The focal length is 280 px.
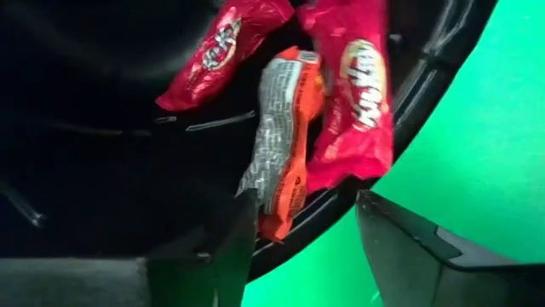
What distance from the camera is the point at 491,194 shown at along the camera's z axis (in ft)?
0.415

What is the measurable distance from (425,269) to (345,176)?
0.043m

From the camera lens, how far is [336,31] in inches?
3.99

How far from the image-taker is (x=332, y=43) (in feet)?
0.334

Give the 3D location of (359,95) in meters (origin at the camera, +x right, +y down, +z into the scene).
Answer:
(0.029, -0.020, 0.094)

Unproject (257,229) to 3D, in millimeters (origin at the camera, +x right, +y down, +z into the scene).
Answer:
(-6, 26, 99)

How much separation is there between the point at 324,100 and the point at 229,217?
56 mm

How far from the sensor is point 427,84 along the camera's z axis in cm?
10.2

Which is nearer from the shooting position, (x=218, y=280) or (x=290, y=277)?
(x=218, y=280)

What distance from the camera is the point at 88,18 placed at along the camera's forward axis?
0.516 feet

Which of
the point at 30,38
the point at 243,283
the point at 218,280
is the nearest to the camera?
the point at 218,280

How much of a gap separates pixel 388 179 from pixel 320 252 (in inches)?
2.32

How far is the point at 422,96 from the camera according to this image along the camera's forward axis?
0.338ft

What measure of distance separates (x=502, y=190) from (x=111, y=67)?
0.223 metres

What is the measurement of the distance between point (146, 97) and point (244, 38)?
0.075 meters

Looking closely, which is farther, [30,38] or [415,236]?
[30,38]

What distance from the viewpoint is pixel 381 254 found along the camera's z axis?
8.4cm

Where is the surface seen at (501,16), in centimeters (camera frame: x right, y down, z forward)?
(14.8, -9.1, 17.8)

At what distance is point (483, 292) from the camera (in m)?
0.047

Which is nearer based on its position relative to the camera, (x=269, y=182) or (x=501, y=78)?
(x=269, y=182)

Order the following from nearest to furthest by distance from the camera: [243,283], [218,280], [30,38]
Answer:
[218,280] < [243,283] < [30,38]

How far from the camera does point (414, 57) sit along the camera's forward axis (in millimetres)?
101
